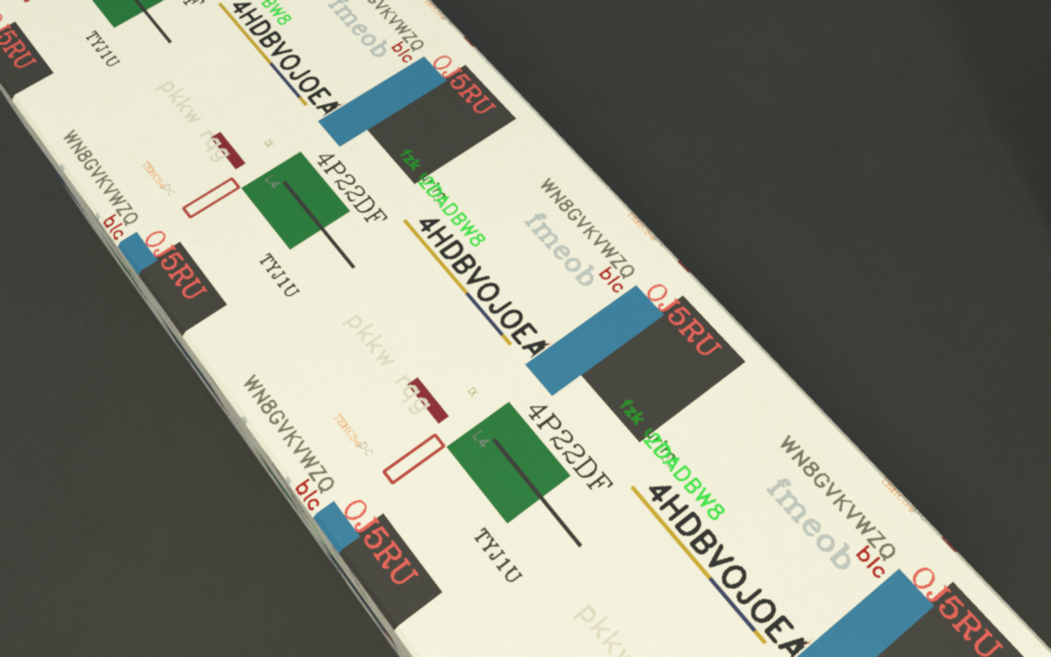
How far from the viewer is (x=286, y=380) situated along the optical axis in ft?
0.59

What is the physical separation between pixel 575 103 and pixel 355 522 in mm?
153

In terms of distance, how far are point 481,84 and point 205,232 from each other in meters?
0.05

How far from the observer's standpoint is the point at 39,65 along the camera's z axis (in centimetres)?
20.7

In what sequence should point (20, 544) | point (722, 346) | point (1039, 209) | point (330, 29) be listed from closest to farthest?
point (722, 346) → point (330, 29) → point (20, 544) → point (1039, 209)

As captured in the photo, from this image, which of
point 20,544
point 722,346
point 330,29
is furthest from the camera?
point 20,544

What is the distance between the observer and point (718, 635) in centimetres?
16.3

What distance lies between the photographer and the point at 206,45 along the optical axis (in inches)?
8.21

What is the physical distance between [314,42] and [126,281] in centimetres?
9.3

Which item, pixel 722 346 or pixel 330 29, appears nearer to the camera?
pixel 722 346

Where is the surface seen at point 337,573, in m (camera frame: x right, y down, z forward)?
(-0.039, 0.050, 0.242)

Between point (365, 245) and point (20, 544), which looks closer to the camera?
point (365, 245)

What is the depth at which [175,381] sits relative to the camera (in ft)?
0.86

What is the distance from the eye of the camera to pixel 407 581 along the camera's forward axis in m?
0.17

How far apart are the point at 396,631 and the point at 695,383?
0.189ft

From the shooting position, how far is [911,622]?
164 millimetres

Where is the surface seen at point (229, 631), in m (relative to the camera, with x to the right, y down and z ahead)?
(-0.060, 0.061, 0.237)

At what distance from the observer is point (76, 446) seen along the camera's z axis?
25.5 centimetres

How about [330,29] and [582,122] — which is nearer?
[330,29]

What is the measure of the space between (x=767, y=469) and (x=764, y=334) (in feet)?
0.31

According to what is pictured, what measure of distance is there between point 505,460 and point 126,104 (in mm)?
92

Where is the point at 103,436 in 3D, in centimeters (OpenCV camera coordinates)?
(-9.2, 2.3, 25.6)

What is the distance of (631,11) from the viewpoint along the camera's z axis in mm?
305
